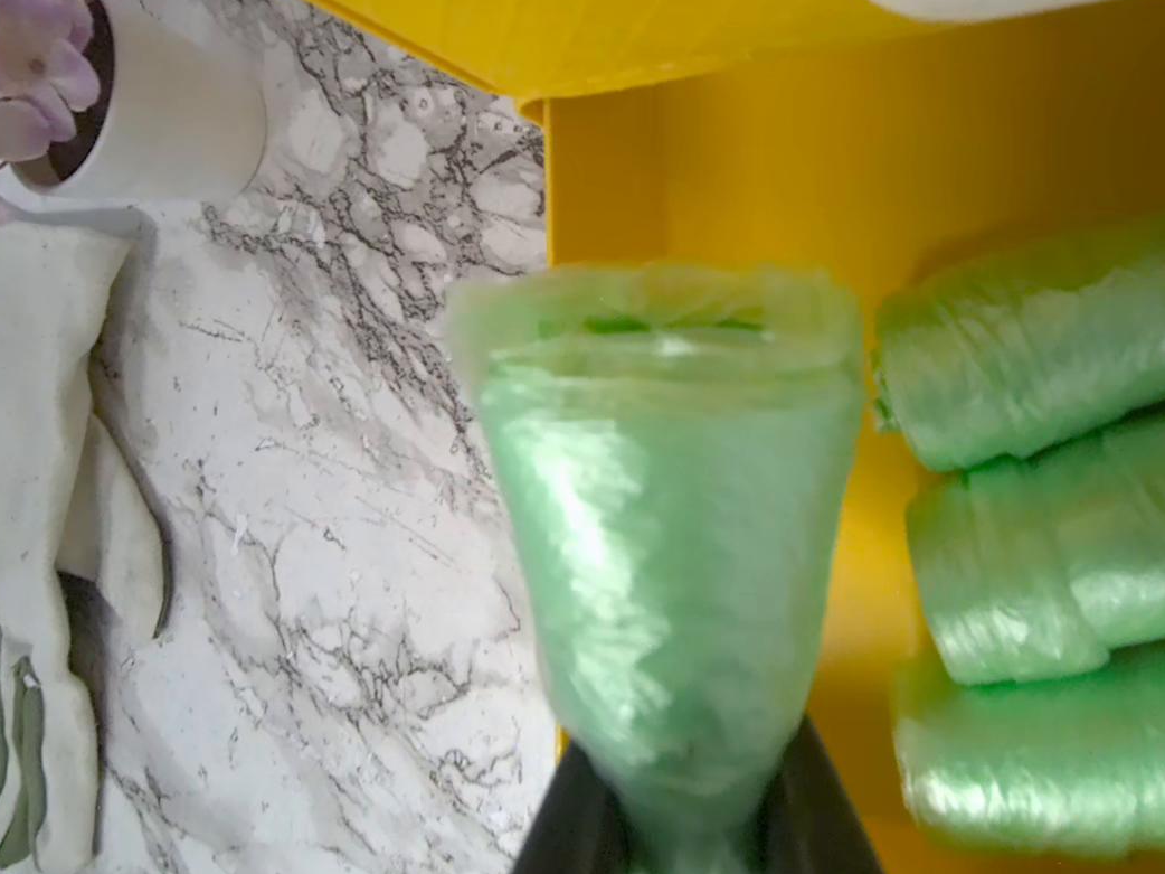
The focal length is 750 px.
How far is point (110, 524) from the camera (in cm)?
30.7
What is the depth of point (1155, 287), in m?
0.134
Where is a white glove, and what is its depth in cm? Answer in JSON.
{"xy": [21, 482], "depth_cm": 30.4}
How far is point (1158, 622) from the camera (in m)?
0.133
